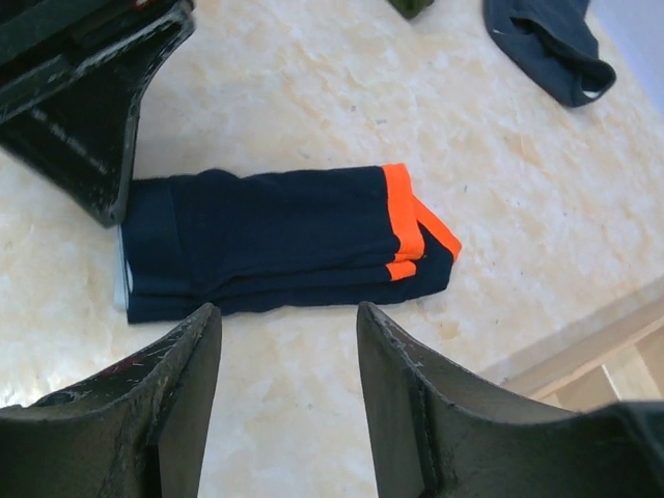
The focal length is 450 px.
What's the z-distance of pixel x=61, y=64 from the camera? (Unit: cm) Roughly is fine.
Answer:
I'd estimate 17 centimetres.
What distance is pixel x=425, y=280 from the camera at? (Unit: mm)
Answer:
308 millimetres or so.
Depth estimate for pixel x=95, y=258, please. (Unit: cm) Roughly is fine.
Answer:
About 25 centimetres.
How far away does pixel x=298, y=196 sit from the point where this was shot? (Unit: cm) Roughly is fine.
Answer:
Roughly 29 centimetres from the viewpoint.
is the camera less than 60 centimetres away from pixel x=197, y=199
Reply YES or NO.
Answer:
YES.
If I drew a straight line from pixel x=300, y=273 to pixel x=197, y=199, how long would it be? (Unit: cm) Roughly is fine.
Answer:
About 8 centimetres apart.
